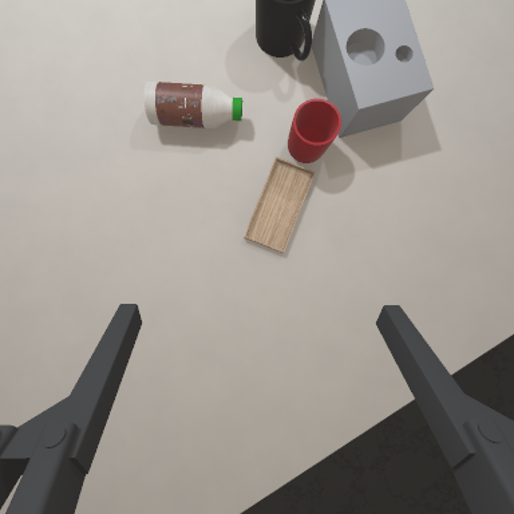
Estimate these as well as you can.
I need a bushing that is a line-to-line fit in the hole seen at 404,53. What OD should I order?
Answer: 2 centimetres.
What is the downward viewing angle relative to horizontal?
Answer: 87 deg.
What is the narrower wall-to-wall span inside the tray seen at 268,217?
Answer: 6 centimetres.
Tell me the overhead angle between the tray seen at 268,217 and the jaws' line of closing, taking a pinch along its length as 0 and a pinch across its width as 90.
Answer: 69 deg.
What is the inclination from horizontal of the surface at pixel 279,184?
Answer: 0 deg.
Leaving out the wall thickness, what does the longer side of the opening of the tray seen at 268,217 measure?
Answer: 13 centimetres.
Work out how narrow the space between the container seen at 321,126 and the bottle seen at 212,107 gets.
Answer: 7 centimetres.
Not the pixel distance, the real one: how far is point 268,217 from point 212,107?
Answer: 17 centimetres.
